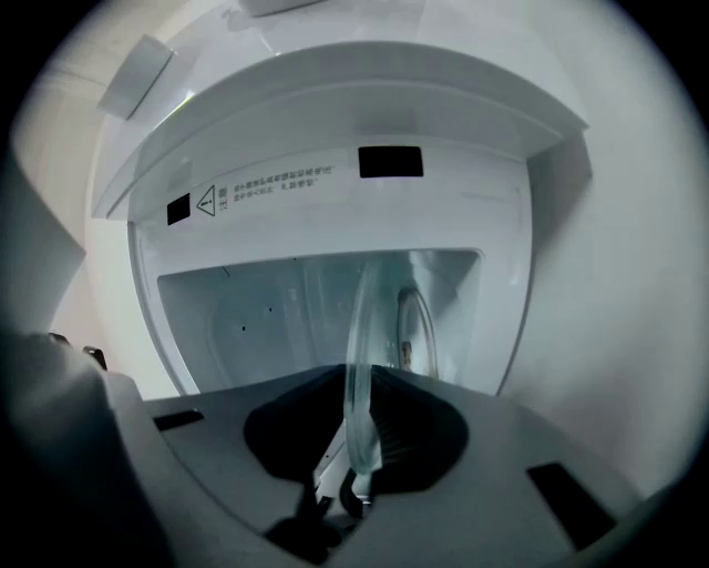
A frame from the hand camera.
### Pixel (389, 373) is how far from the camera? (Unit: centimeters) Round it. Leave out the unit.
9

### Find the depth of pixel (260, 391). (Unit: centimeters) Round it. Leave out the unit.
6

### For the log: distance between pixel (325, 369) and pixel (341, 371)? (Unit: centimeters) Round it. Leave out the unit.
1

### What distance is pixel (341, 371) from the camera at? (Unit: centimeters) Round it. Leave out the unit.
10

### Distance of pixel (389, 373) relative to pixel (260, 391)? (Unit: centimeters) Round it. Leave out the unit.
7

### Find the depth of pixel (325, 369). (Unit: centimeters) Round it. Leave out the unit.
9

